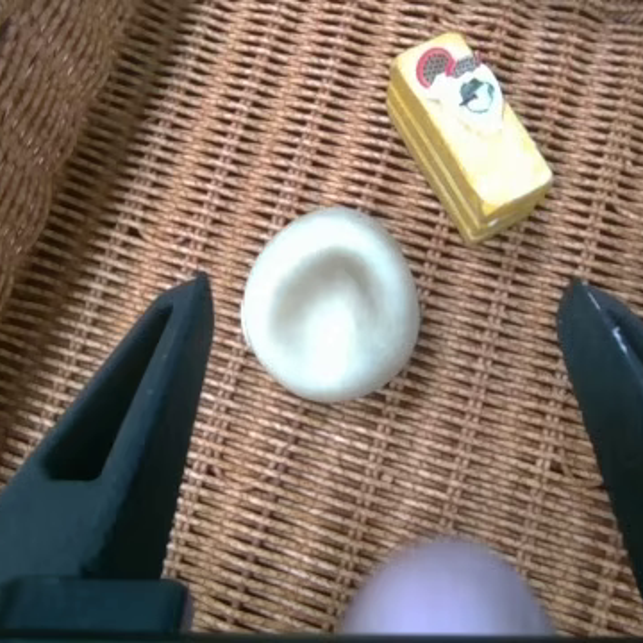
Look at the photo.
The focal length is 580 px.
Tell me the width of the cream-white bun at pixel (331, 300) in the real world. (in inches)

Something like 2.3 inches.

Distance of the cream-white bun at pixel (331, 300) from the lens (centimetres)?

The depth is 18.4 centimetres.

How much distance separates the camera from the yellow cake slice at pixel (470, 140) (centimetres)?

Roughly 18.5 centimetres.

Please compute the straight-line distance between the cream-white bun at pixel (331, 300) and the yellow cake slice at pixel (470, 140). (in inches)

About 2.7 inches.

